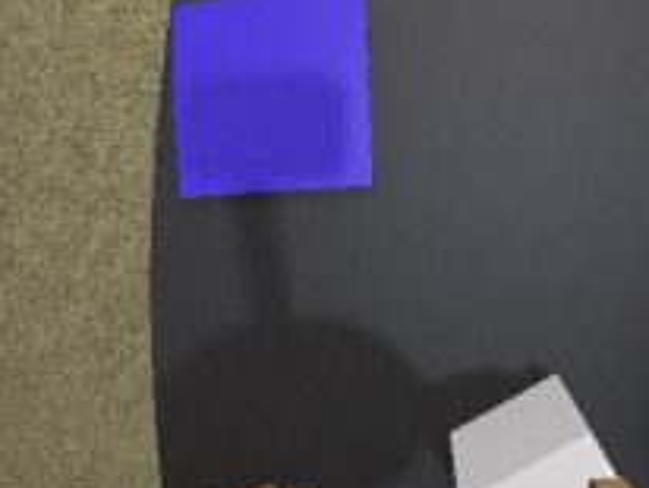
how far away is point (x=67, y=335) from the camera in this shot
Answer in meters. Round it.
1.28 meters.
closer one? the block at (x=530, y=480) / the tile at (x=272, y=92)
Should be the block.
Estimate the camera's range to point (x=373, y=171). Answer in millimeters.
I'd estimate 210 millimeters.
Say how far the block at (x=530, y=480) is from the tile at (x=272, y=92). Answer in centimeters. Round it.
16 centimeters or so.
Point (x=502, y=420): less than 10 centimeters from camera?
No.
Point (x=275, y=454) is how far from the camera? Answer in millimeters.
I'd say 237 millimeters.
